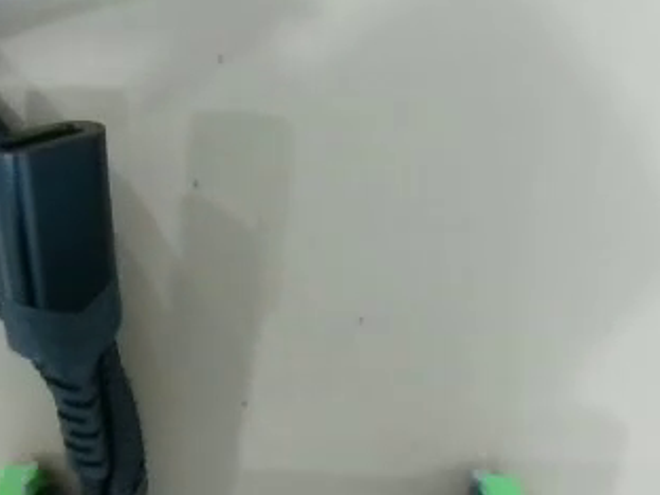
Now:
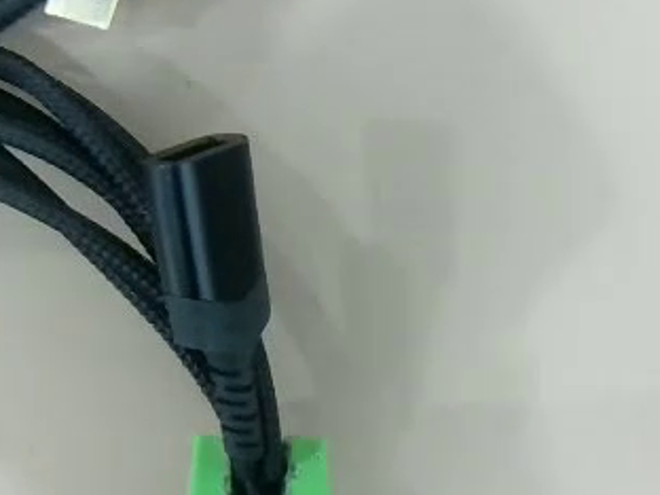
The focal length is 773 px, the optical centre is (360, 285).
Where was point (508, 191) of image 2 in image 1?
[584, 203]
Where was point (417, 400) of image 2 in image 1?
[466, 441]
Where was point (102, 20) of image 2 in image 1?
out of view
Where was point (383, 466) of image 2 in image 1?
out of view
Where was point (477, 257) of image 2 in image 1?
[544, 278]
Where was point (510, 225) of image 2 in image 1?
[584, 242]
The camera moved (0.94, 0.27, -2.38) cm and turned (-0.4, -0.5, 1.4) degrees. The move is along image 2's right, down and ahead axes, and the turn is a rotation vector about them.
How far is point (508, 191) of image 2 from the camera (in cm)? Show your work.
In image 1: (584, 203)
Lens distortion: too large to triangulate
Depth ≈ 15.1 cm
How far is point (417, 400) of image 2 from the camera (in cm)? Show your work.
In image 1: (466, 441)
Lens distortion: small
Without the rotation = (466, 441) rotated by (0.4, 0.5, -1.4) degrees = (476, 433)
Parallax in x = 476 - 417 = 59 px
Pixels from centre = 476 - 360 = 116 px
Depth = (focal length * move right - pixels from centre * move ahead) / parallax = (773 * 0.94 - 116 * (-2.38)) / 59 = (726.62 - (-276.08)) / 59 = 1002.7 / 59 = 17.0 cm
